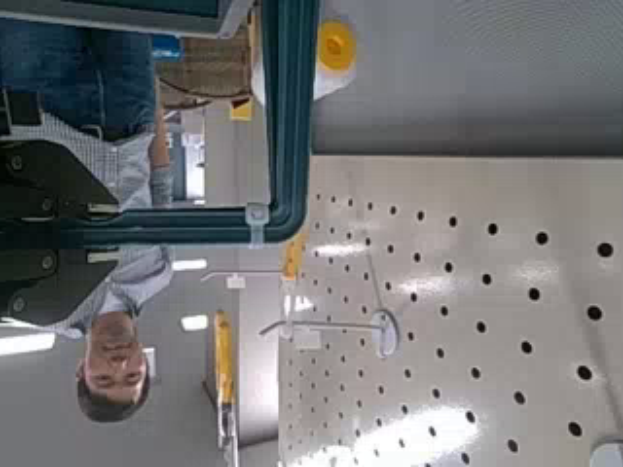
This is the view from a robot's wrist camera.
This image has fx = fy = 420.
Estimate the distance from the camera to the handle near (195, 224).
about 5.1 in

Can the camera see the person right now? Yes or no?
yes

